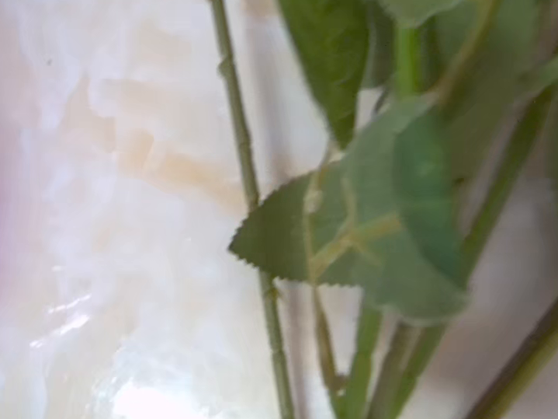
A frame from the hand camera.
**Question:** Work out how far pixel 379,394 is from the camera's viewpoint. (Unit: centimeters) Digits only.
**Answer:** 13.2

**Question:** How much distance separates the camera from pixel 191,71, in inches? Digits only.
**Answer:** 5.9

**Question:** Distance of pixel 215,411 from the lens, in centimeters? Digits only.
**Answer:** 15.1

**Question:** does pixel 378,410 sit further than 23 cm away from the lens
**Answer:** Nope

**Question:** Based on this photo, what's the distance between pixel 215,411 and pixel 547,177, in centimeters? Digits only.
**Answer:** 10.6

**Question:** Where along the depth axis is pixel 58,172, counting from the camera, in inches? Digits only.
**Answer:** 6.4

